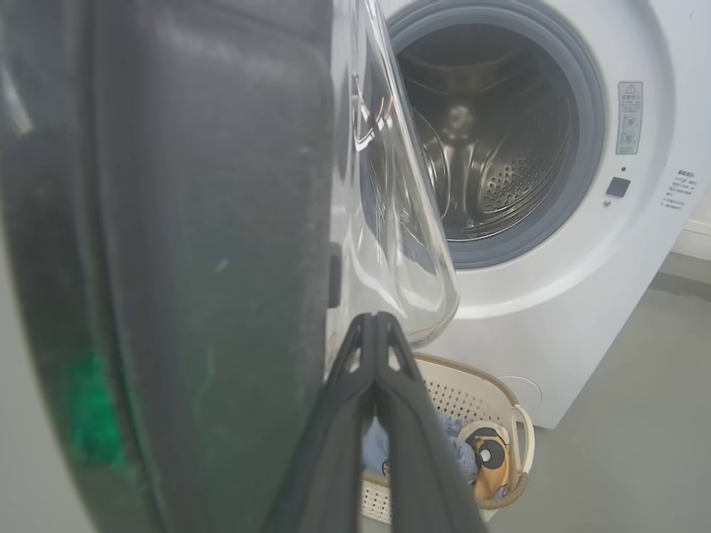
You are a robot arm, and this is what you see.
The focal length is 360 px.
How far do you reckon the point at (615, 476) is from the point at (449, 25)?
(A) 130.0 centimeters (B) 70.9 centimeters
B

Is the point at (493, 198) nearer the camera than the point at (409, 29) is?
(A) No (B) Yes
A

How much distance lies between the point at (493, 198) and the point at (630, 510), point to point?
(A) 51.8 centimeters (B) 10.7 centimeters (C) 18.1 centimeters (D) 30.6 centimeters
A

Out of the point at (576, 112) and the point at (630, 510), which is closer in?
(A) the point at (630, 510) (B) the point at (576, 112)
B

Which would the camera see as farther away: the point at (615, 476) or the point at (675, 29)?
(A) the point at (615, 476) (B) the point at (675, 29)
A

